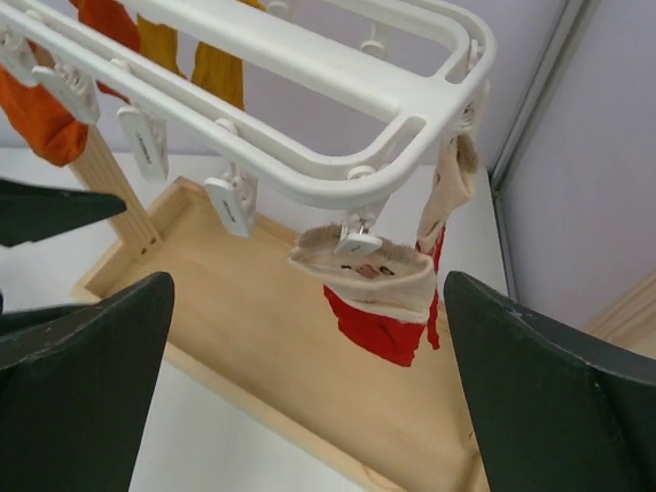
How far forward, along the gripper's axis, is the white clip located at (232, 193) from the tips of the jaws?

about 0.058m

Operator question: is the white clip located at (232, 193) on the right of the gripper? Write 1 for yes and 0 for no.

0

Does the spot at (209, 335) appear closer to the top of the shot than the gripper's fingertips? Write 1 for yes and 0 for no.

0

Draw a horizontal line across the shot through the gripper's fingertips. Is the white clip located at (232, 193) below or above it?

above

